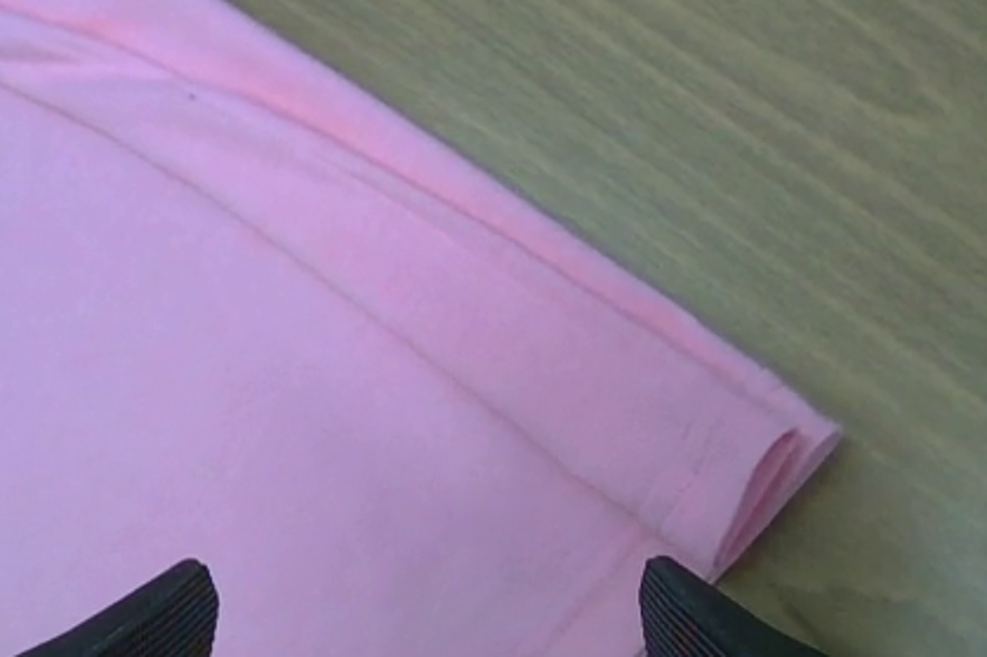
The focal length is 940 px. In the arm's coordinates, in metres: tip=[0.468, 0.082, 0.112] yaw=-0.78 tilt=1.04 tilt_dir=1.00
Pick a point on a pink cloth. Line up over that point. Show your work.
Pink cloth: at (88, 293)
Spot straight below the gripper: (558, 580)
Gap right in the image ≈ -0.152 m
Gap up in the image ≈ 0.093 m
Image right, in the arm's axes = (cos(yaw), sin(yaw)) = (cos(-0.78), sin(-0.78)) = (0.711, -0.703)
Image up, in the arm's axes = (-sin(yaw), cos(yaw)) = (0.703, 0.711)
Move = gap right · image right + gap up · image up = -0.152 · (0.711, -0.703) + 0.093 · (0.703, 0.711) = (-0.043, 0.173) m
Target = tip + move = (0.468, 0.082) + (-0.043, 0.173) = (0.425, 0.255) m
Distance to move = √((-0.043)² + 0.173²) = 0.178 m
Lined up before moving (within 0.02 m)? 0.178 ≥ 0.02, so no
